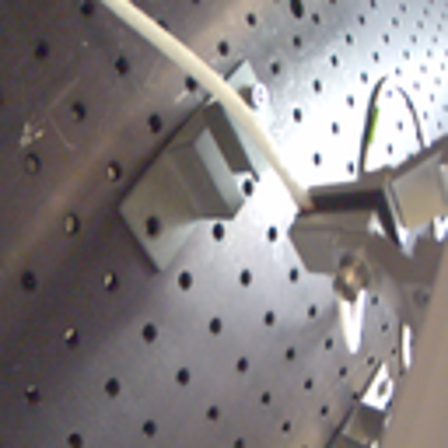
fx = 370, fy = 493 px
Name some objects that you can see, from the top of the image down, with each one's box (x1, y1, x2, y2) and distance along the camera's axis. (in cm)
gray metal bracket: [119, 63, 273, 270], 14.7 cm
gray metal bracket: [329, 364, 396, 448], 23.4 cm

